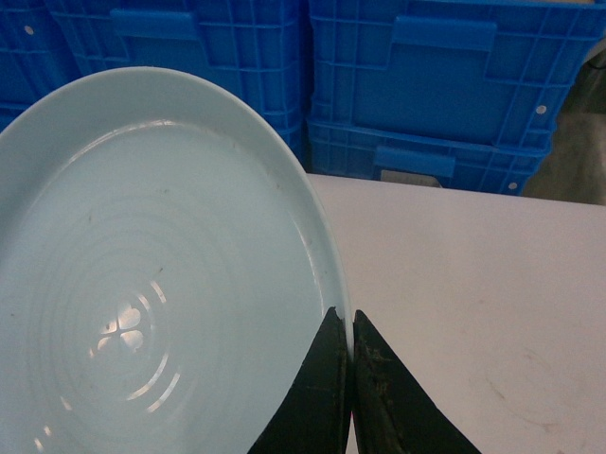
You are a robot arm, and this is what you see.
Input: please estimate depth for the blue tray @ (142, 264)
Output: The blue tray @ (142, 264) lies at roughly 13.2 cm from the camera.
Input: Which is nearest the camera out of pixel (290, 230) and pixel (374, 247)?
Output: Between pixel (290, 230) and pixel (374, 247), the one more in the foreground is pixel (290, 230).
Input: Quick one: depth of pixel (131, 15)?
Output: Relative to the camera, pixel (131, 15) sits at a depth of 41.4 cm.
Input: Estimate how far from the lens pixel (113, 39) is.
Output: In camera coordinates, pixel (113, 39) has a depth of 45.3 cm.
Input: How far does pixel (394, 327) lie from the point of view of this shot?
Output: The depth at pixel (394, 327) is 34.0 cm.
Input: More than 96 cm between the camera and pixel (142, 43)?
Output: no
